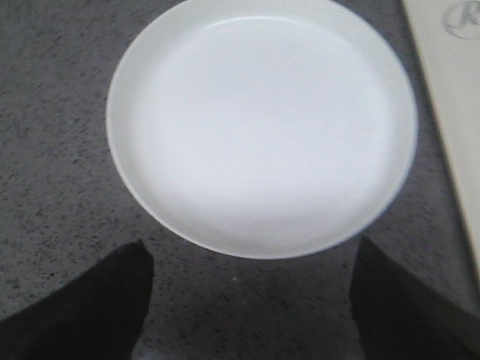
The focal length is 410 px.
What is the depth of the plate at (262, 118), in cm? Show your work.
Actual span: about 18.4 cm
Edges: (107, 129), (416, 129)
Span in pixels = 416 - 107 = 309 px
Depth = focal length * actual span / span in pixels = 410 * 18.4 / 309 = 24.4 cm
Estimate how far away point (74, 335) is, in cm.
7.9
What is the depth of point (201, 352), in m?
0.218
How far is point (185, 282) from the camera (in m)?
0.233
